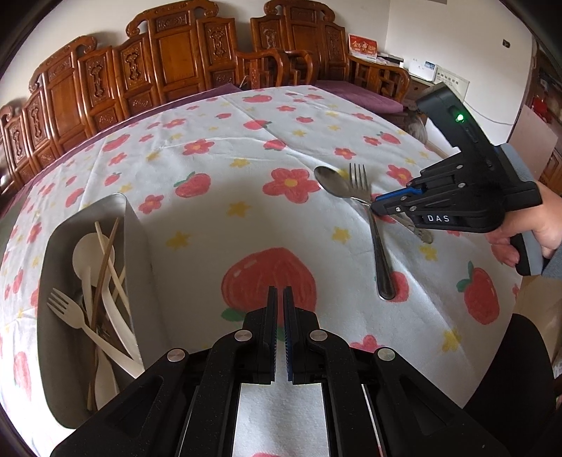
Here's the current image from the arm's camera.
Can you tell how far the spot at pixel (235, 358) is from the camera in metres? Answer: 0.068 metres.
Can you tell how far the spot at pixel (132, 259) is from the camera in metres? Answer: 0.139 metres.
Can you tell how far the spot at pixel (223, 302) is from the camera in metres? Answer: 0.166 metres.
